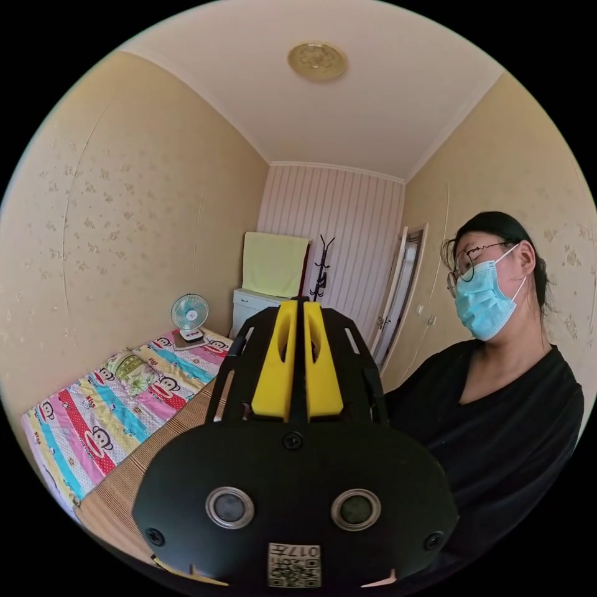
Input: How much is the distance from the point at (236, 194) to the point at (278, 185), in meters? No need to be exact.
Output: 1.0 m or so.
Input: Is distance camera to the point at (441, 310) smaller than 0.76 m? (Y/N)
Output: N
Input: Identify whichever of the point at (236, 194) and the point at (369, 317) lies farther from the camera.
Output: The farther one is the point at (369, 317).
